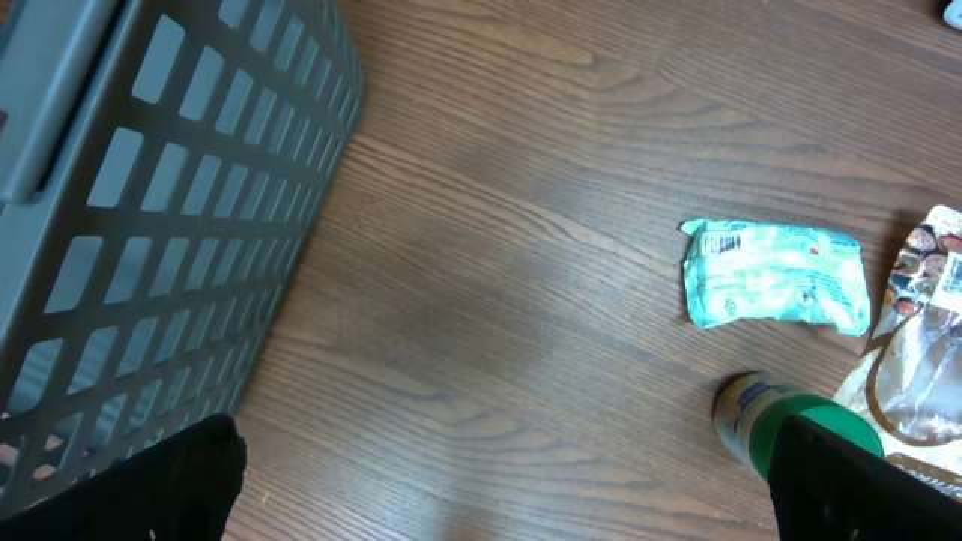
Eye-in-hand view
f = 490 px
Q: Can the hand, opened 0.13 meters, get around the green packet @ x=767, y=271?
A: yes
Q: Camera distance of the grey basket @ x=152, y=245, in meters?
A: 0.182 meters
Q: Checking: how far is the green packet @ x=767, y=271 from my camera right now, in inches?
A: 13.3 inches
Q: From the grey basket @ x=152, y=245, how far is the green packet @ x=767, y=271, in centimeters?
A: 35.9 centimeters
